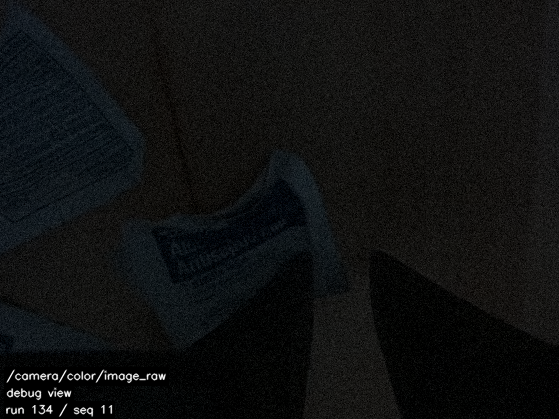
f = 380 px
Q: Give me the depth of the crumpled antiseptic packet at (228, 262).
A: 4.0 inches.
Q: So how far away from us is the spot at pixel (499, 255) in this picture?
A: 4.3 inches.
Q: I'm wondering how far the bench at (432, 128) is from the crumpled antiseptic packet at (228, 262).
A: 2.5 inches.
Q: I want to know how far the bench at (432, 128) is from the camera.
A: 3.8 inches.
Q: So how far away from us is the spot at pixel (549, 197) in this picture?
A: 4.1 inches.
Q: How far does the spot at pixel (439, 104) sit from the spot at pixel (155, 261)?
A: 3.4 inches.
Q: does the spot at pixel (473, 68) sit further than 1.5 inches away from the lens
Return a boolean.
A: True
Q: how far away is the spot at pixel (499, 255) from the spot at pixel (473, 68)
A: 2.2 inches.
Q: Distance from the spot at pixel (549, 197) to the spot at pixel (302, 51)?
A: 3.2 inches.
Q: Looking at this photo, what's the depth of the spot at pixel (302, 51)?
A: 3.5 inches.
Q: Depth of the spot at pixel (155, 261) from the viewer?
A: 4.1 inches.
